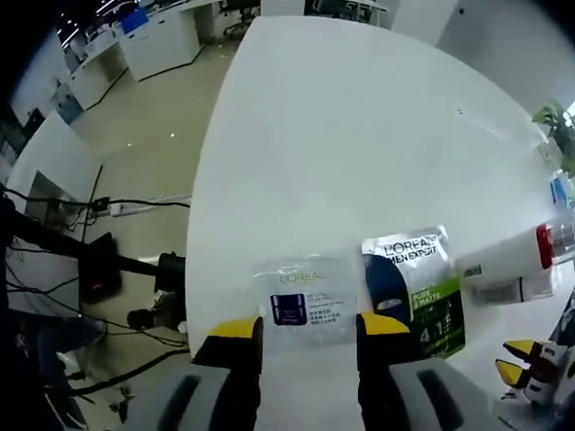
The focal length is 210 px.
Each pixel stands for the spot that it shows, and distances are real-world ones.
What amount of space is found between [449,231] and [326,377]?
0.207 m

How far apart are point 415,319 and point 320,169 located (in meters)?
0.182

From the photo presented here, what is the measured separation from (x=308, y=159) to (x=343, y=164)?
38 millimetres

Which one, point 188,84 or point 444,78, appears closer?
point 444,78

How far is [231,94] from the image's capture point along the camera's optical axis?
259mm

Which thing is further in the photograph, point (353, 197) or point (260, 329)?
point (353, 197)

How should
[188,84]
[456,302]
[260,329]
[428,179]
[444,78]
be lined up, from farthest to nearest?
[188,84]
[444,78]
[428,179]
[456,302]
[260,329]

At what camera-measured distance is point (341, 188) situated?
0.201 metres

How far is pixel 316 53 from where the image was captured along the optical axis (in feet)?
1.040

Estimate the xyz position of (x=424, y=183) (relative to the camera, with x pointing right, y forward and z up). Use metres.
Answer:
(0.165, 0.207, 0.041)

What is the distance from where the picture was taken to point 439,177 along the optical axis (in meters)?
0.211

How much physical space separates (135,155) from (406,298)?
165.1 centimetres

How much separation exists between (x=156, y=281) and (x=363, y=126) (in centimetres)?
89.4

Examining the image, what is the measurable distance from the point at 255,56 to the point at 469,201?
0.441 meters

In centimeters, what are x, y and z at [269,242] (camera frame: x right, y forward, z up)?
(-1.6, 18.1, -2.4)

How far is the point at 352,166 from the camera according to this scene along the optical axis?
8.33 inches

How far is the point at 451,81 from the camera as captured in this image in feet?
1.126

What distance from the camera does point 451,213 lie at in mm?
193

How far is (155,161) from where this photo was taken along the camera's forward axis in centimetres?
111.6

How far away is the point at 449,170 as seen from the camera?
217mm

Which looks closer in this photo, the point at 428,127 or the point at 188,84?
the point at 428,127

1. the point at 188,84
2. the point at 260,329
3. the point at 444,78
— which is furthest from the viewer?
the point at 188,84

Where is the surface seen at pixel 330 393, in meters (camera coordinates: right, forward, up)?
(0.034, 0.129, -0.158)
